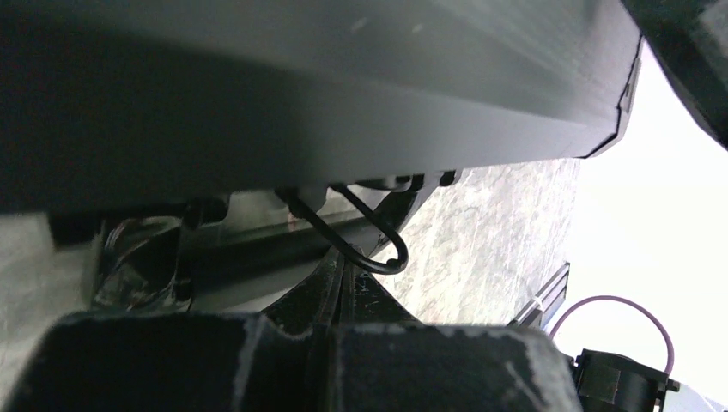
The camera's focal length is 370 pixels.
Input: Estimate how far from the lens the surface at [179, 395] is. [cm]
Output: 3.0cm
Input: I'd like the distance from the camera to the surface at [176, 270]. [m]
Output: 0.095m
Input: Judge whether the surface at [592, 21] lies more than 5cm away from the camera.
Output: Yes
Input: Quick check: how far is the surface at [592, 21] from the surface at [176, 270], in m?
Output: 0.126m
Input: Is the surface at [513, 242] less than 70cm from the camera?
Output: Yes
